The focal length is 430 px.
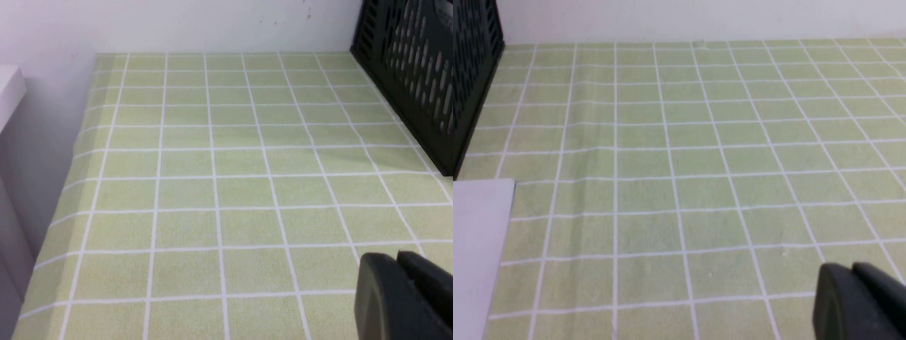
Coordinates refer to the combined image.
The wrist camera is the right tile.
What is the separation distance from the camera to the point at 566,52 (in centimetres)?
51.6

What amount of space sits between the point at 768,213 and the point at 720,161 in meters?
0.069

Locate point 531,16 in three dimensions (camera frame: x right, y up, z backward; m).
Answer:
(-0.168, 0.188, -0.509)

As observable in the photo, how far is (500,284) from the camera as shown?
27.6 centimetres

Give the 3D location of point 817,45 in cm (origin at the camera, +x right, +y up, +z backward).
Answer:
(18.5, 16.7, -55.5)

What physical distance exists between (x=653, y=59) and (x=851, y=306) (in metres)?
0.460

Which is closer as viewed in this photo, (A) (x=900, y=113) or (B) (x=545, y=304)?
(B) (x=545, y=304)

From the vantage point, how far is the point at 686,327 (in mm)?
261

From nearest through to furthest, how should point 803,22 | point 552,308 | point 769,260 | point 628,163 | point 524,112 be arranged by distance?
1. point 552,308
2. point 769,260
3. point 628,163
4. point 524,112
5. point 803,22

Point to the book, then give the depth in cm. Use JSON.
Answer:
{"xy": [477, 241], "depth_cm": 29.9}

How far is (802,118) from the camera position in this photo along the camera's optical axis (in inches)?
17.09

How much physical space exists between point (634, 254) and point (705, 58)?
0.995ft

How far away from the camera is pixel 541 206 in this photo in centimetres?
32.7

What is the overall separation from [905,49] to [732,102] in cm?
27.7

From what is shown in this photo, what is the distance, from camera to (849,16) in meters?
0.554

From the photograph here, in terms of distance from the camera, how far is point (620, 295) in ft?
0.899

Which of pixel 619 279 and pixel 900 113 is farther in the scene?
pixel 900 113

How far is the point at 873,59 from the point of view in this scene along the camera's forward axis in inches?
20.99
